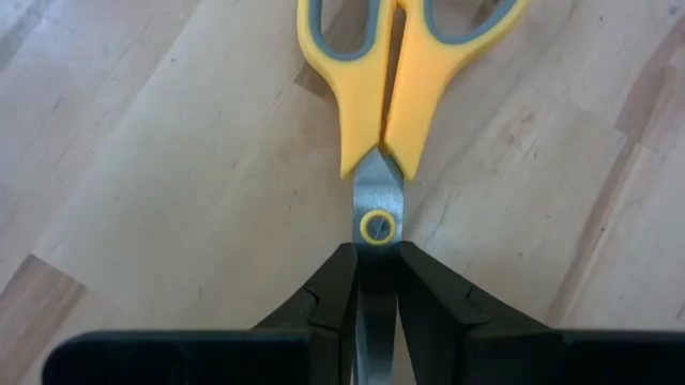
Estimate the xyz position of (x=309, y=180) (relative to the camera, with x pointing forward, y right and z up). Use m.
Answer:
(0.114, -0.012, 0.005)

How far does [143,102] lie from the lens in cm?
11.3

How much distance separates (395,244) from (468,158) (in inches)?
1.66

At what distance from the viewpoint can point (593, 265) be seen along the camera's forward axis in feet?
0.383

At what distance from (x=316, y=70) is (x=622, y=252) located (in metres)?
0.120

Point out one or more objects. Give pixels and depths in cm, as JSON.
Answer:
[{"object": "yellow-handled scissors", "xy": [396, 64], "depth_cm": 11.0}]

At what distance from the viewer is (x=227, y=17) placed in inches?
4.56

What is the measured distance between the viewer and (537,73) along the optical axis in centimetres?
12.2

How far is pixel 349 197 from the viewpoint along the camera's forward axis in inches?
4.51

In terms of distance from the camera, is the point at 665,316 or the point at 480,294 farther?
the point at 665,316

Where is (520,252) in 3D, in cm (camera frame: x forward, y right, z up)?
(11.6, 5.9, -1.9)

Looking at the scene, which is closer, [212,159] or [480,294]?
[480,294]

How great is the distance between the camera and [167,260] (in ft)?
0.361

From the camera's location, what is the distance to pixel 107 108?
0.368 feet

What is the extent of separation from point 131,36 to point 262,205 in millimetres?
72

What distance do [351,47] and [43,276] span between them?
0.407ft

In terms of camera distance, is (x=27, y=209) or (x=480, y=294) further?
(x=27, y=209)

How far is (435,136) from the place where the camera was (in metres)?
0.118
